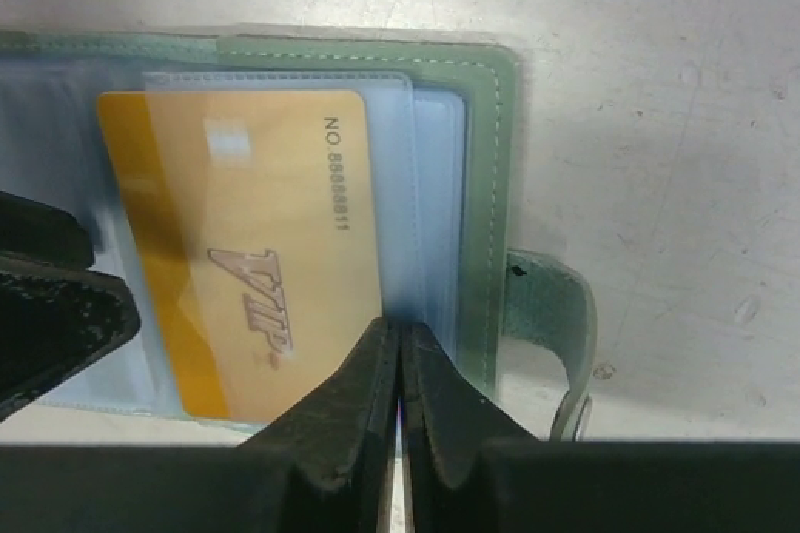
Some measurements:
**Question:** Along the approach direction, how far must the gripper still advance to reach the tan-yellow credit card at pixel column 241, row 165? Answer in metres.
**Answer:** 0.017 metres

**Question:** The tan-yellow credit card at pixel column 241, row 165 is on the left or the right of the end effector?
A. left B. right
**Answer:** A

